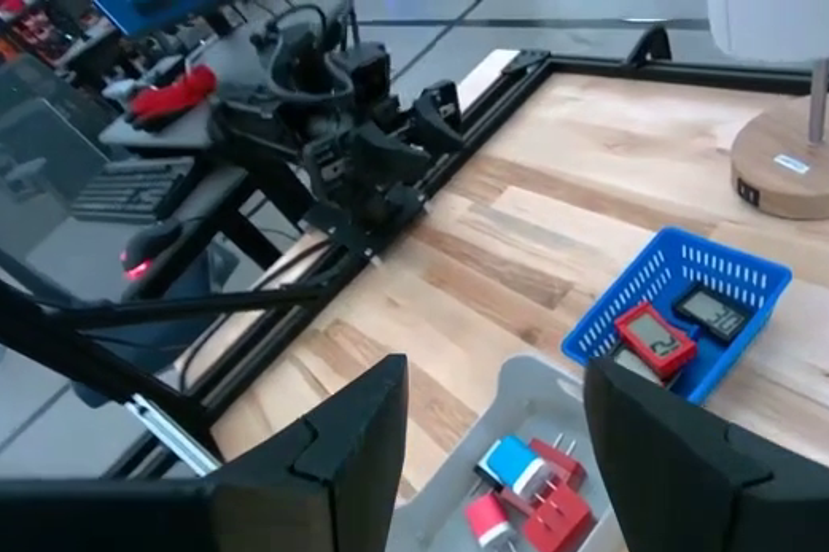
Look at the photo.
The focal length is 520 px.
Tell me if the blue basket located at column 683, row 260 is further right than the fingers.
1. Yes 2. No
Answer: 1.
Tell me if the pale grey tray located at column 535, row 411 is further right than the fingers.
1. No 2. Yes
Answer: 2.
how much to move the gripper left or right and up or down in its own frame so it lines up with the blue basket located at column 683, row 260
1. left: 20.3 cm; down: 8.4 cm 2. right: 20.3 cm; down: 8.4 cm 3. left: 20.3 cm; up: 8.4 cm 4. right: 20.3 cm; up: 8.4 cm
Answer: 2.
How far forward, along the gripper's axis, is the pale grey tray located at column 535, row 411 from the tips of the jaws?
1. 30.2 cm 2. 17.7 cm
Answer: 1.
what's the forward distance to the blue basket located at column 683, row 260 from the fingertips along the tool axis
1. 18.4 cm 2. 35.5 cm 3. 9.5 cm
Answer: 2.
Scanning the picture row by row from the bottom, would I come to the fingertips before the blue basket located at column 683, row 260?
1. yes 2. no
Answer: 1.
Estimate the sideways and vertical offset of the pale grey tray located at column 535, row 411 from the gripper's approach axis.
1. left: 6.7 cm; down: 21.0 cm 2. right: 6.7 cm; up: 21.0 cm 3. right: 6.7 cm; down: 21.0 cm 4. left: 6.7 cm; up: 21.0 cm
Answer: 3.
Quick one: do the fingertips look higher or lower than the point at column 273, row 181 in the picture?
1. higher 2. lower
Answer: 2.
